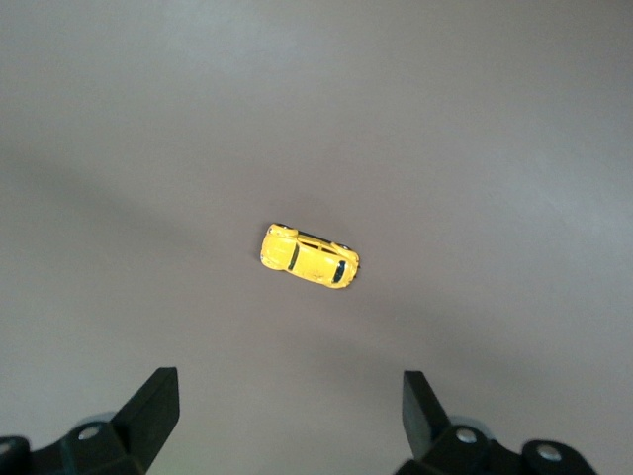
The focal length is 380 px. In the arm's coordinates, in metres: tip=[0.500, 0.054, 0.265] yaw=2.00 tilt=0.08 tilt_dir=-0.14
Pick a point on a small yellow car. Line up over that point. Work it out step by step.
Small yellow car: at (326, 262)
Where the gripper would land: (315, 256)
Error right in the image: about 0.011 m
Error up in the image: about -0.006 m
Image right, in the arm's axes = (cos(yaw), sin(yaw)) = (cos(2.00), sin(2.00)) = (-0.416, 0.909)
Image up, in the arm's axes = (-sin(yaw), cos(yaw)) = (-0.909, -0.416)
Move = error right * image right + error up * image up = 0.011 * (-0.416, 0.909) + (-0.006) * (-0.909, -0.416) = (0.001, 0.012) m
Goal = tip + move = (0.500, 0.054) + (0.001, 0.012) = (0.501, 0.066) m
Length of the move = sqrt(0.001^2 + 0.012^2) = 0.012 m
Lined up before moving (within 0.02 m)? 0.012 < 0.02, so yes
